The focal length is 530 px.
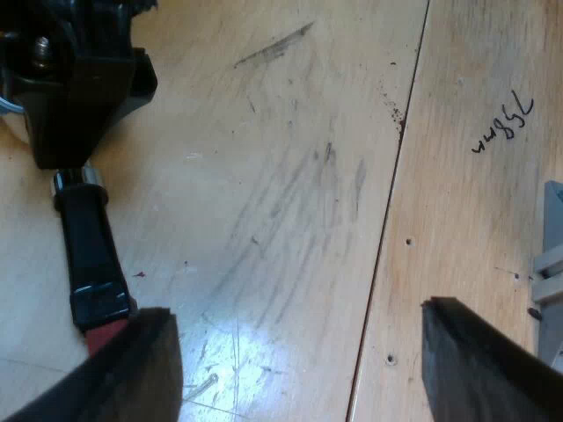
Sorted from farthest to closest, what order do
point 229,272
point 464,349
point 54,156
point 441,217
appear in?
point 441,217
point 229,272
point 54,156
point 464,349

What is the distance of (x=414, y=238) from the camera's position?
320 mm

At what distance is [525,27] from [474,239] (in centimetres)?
19.0

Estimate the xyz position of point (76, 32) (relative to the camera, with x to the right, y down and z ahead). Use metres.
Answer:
(-0.075, -0.068, 0.189)

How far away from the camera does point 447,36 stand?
0.388 m

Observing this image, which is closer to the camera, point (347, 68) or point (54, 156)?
point (54, 156)

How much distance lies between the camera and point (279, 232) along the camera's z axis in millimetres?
304

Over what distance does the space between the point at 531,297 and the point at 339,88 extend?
176 millimetres

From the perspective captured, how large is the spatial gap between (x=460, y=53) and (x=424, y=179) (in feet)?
0.367

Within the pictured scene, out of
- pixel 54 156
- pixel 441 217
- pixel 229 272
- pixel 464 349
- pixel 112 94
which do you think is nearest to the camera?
pixel 464 349

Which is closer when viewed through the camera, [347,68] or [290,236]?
[290,236]

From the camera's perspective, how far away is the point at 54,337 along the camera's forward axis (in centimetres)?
26.0

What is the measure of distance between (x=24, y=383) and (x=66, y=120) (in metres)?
0.124

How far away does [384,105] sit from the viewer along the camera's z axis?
1.160 ft

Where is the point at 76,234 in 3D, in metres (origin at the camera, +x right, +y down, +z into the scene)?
(-0.102, 0.005, 0.259)

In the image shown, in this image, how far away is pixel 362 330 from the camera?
0.958 feet

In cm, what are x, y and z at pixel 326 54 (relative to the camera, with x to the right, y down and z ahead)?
(2.6, -11.4, 36.0)

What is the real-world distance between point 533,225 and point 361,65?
153 mm

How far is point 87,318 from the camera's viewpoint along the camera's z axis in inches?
9.53

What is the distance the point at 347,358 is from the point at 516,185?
0.545 feet

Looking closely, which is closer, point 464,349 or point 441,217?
point 464,349

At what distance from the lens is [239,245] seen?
29.7 cm

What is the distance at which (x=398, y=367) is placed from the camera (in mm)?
288
